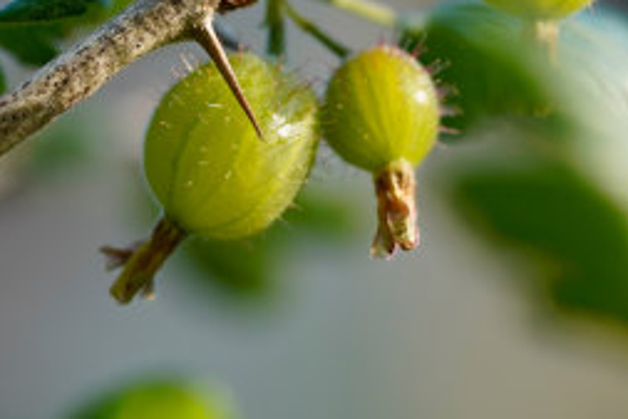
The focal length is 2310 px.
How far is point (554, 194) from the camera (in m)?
0.156
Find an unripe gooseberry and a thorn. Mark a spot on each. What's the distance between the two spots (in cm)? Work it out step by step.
Unripe gooseberry: pixel (222, 159), depth ≈ 17.2 cm
Thorn: pixel (224, 68), depth ≈ 16.7 cm
Gap in the image plane ≈ 0.7 cm
Depth gap = 17.2 - 16.7 = 0.5 cm
Total distance = √(gap in the image plane² + depth gap²) = √(0.7² + 0.5²) = 0.9 cm
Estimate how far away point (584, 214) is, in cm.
15.4
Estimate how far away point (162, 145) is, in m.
0.173
